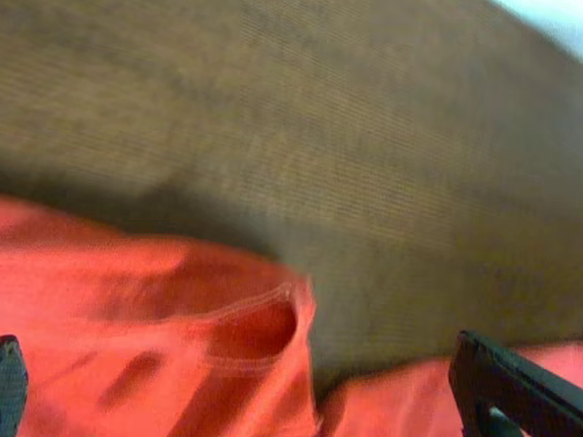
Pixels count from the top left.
Is the fabric at (160, 322) sitting left or right of the fingertips? Reply in plain English. That's left.
How far ahead of the fingertips, along the approach axis, is the fabric at (160, 322)? Round it. Reply in plain English. 5 cm in the pointing direction.
